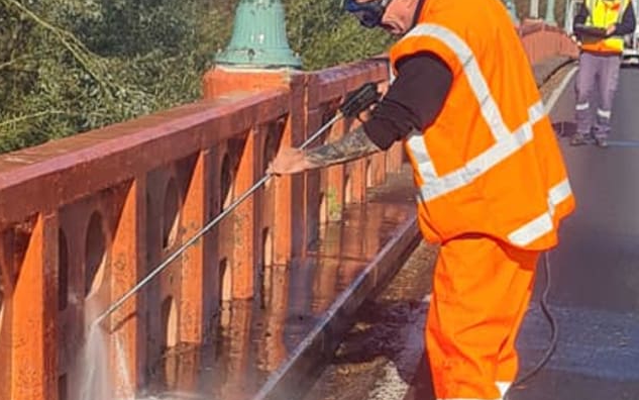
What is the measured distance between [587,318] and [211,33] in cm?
1145

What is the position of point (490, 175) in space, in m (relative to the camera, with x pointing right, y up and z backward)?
(0.52, 0.08, -4.00)

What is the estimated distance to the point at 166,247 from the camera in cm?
532

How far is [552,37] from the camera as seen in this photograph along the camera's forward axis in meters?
35.1

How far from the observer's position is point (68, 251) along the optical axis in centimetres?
418

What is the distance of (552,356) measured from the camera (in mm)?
6305

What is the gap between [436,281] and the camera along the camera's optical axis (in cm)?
423

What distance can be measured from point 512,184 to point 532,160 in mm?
110

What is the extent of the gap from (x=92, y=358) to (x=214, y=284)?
1416 millimetres

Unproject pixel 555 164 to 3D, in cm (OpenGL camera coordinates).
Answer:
(77, 12, -423)

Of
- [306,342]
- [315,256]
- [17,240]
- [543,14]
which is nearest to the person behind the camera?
[17,240]

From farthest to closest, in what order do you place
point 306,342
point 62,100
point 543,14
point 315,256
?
1. point 543,14
2. point 62,100
3. point 315,256
4. point 306,342

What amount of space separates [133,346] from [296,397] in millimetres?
911

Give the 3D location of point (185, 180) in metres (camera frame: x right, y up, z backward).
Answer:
(-0.55, 0.08, -5.41)

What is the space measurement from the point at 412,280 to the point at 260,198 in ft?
5.66

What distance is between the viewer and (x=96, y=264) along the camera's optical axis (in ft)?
14.9

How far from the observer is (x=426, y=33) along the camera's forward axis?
153 inches

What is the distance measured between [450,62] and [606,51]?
10.4 meters

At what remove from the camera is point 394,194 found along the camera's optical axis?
32.2 feet

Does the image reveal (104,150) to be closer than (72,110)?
Yes

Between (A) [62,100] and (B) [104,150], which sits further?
(A) [62,100]

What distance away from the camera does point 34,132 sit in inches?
471

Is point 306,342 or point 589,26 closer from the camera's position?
point 306,342
